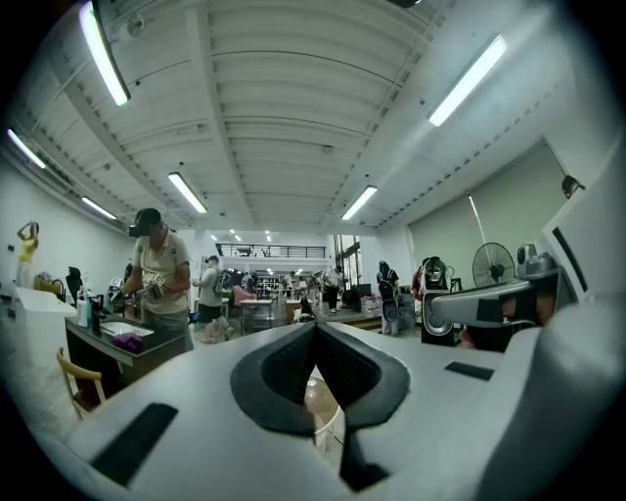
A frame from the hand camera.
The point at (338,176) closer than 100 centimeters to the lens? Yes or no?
no

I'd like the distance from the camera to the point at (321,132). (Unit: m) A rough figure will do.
The camera sees the point at (321,132) at a depth of 1.53 meters.

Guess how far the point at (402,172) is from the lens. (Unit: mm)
Looking through the camera, the point at (402,172) is about 2176 millimeters away.

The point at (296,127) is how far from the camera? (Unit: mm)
From the lens, the point at (296,127) is about 1454 millimeters away.

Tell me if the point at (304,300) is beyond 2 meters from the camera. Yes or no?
yes

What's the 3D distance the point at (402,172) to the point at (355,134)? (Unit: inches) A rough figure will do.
Measured point to point, the point at (402,172) and the point at (355,134) are 48 inches apart.

